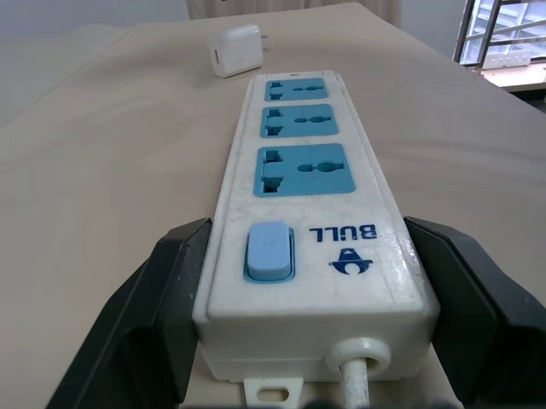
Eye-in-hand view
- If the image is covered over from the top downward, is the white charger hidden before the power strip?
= yes
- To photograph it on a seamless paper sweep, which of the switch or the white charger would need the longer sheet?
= the white charger
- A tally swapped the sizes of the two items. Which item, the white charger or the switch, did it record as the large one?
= the switch
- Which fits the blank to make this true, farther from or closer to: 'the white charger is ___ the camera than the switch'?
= farther from
